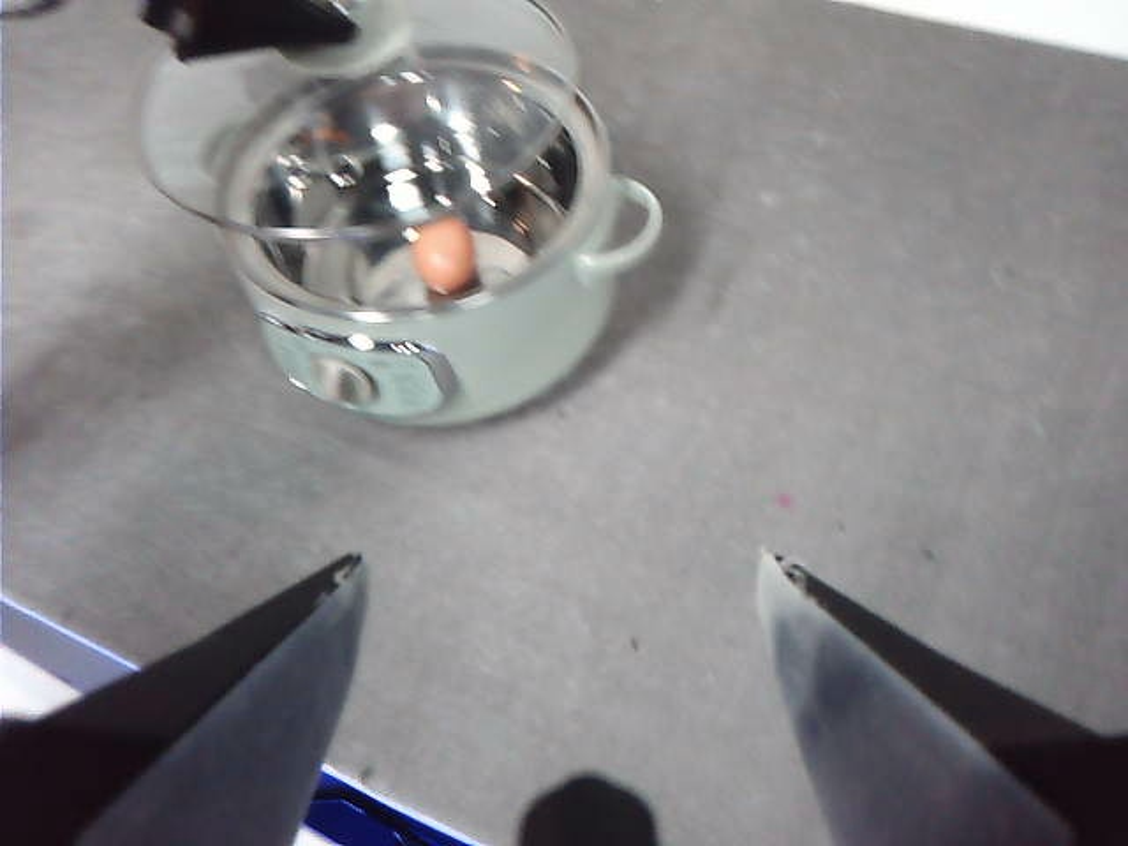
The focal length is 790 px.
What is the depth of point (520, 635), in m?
0.467
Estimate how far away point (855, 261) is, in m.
0.591
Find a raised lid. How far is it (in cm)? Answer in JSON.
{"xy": [335, 124], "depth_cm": 52.0}
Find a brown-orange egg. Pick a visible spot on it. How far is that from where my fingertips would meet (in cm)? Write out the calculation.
Where the fingertips would meet: pixel (577, 573), depth: about 13.4 cm
Brown-orange egg: pixel (446, 254), depth: about 51.3 cm
Ahead = object depth - fingertip depth = 51.3 - 13.4 = 37.9 cm
Right of the fingertips: about -8.5 cm
Down from the fingertips: about -13.3 cm
Distance = sqrt(ahead^2 + right^2 + down^2) = sqrt(37.9^2 + (-8.5)^2 + (-13.3)^2) = 41.1 cm
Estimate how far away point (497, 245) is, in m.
0.582
